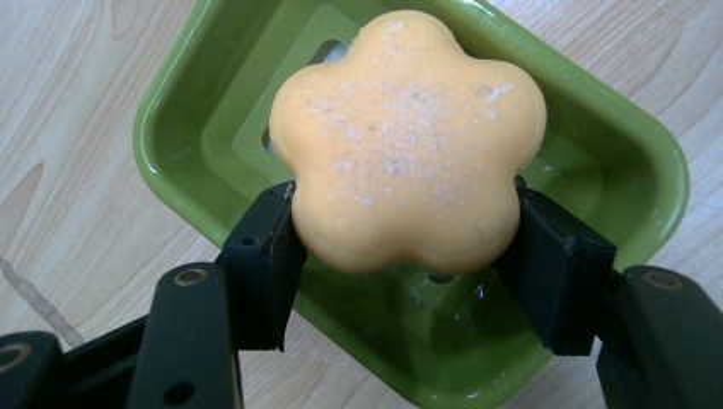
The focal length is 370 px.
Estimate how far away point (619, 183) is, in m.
0.097
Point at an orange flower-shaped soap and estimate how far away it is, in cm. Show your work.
Pixel: (408, 130)
Edge pixels: (271, 139), (539, 144)
Size in the image = √((539 − 271)² + (144 − 139)²) = 268 px
Physical size ≈ 5.3 cm
Depth = focal length × physical size / size in the image = 370 × 5.3 / 268 = 7.3 cm
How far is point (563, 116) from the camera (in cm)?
9.4
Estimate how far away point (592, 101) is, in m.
0.082
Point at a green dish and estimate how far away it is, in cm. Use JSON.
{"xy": [442, 339], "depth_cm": 11.5}
